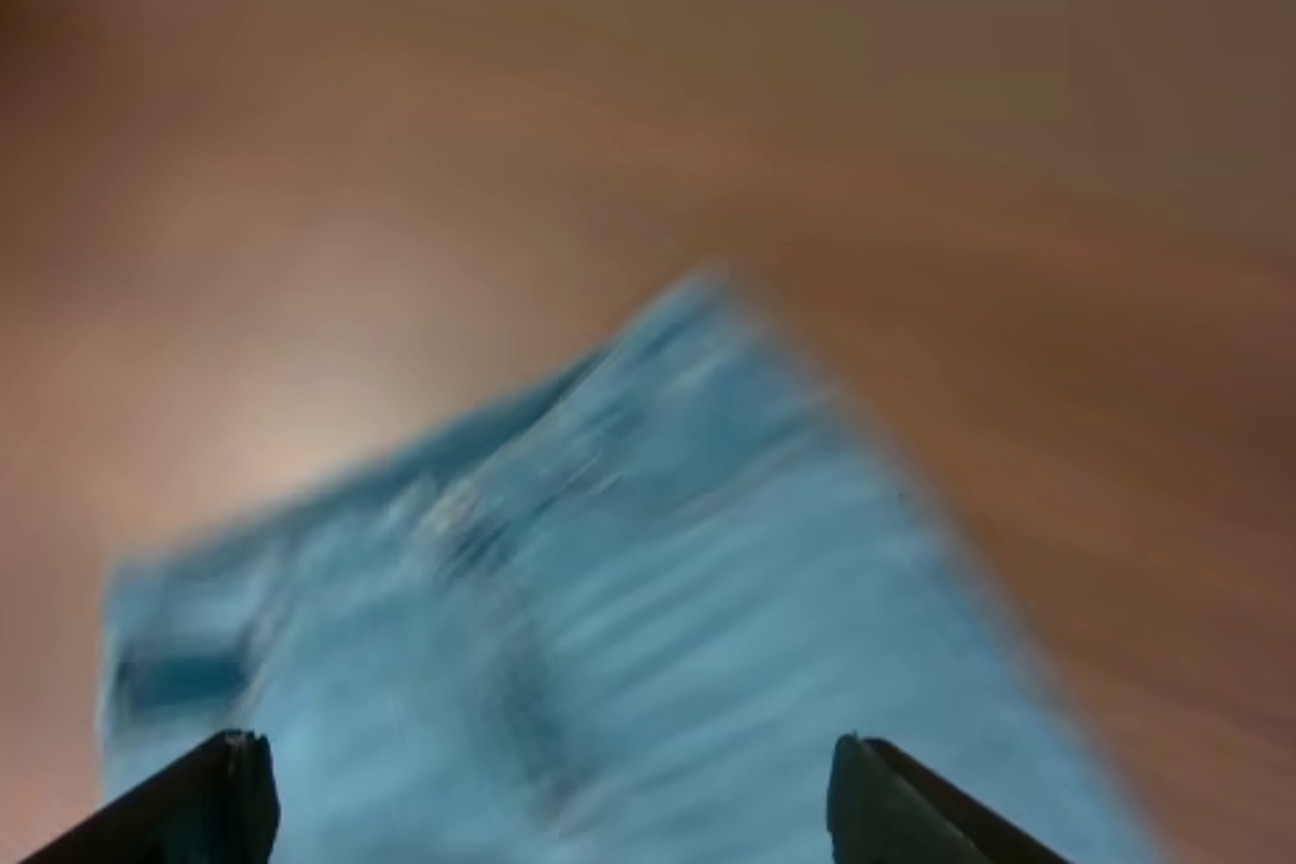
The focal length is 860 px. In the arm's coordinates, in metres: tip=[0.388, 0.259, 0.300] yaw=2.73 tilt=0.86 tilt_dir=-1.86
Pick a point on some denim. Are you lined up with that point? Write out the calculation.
Denim: pixel (555, 637)
Spot straight below the gripper: (655, 827)
Error right in the picture ~ -0.044 m
Error up in the picture ~ 0.085 m
Picture right, in the arm's axes = (cos(yaw), sin(yaw)) = (cos(2.73), sin(2.73)) = (-0.916, 0.400)
Picture up, in the arm's axes = (-sin(yaw), cos(yaw)) = (-0.400, -0.916)
Move = error right * picture right + error up * picture up = -0.044 * (-0.916, 0.400) + 0.085 * (-0.400, -0.916) = (0.006, -0.095) m
Target = tip + move = (0.388, 0.259) + (0.006, -0.095) = (0.394, 0.164) m
Distance to move = sqrt(0.006**2 + (-0.095)**2) = 0.095 m
Lined up (within 0.02 m)? 0.095 >= 0.02, so no
